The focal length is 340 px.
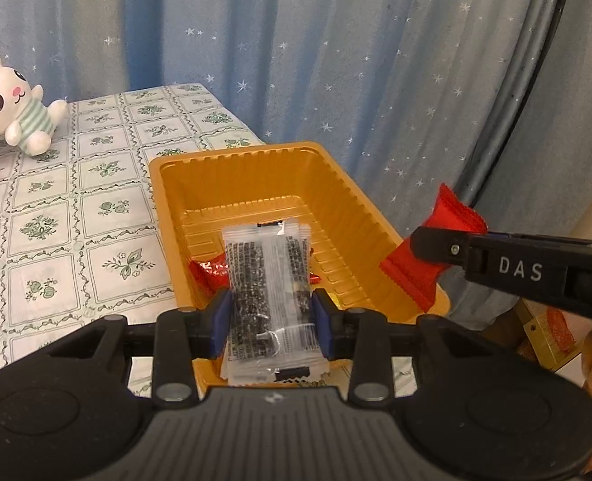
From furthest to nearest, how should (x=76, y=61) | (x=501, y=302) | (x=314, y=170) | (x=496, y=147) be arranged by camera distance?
1. (x=501, y=302)
2. (x=496, y=147)
3. (x=76, y=61)
4. (x=314, y=170)

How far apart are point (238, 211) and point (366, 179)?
86.7cm

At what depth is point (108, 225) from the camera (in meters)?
0.339

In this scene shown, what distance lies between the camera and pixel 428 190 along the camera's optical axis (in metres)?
1.169

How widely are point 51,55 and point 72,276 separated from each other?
589 mm

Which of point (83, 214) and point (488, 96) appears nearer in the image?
point (83, 214)

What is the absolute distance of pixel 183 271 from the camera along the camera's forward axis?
24.9cm

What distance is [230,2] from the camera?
0.581 meters

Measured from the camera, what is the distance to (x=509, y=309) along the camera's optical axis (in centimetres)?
118.0

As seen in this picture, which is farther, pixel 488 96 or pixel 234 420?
pixel 488 96

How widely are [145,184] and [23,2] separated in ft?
1.835

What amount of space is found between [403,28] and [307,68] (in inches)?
12.47

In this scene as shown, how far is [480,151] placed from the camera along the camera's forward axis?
102.7 centimetres

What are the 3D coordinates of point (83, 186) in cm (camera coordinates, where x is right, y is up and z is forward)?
(-27.2, 6.6, 37.1)

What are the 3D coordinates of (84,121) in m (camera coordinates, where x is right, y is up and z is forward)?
(-0.369, 0.204, 0.482)

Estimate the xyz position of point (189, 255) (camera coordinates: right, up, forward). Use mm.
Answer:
(-109, -16, 336)

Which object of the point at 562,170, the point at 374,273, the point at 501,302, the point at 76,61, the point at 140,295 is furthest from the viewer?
the point at 501,302

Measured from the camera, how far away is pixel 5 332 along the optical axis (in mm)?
222

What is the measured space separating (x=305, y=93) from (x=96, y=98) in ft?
1.666

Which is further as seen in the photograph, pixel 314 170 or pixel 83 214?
pixel 314 170

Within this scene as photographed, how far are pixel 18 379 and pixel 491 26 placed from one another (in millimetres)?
1167

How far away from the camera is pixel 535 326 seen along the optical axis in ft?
3.309

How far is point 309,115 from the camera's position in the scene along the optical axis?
0.851 metres
